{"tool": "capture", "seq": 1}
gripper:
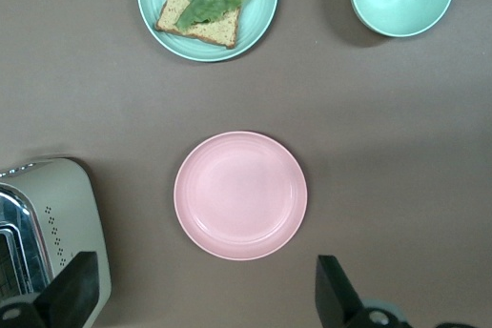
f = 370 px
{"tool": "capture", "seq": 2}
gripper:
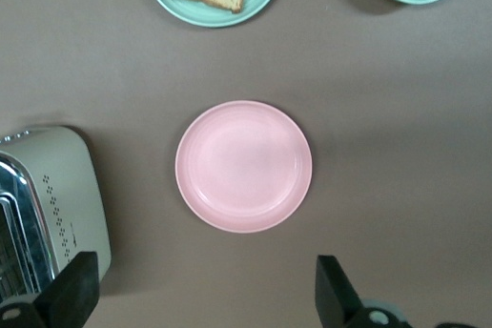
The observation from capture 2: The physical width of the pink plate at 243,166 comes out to 20.0cm.
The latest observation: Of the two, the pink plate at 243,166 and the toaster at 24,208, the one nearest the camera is the toaster.
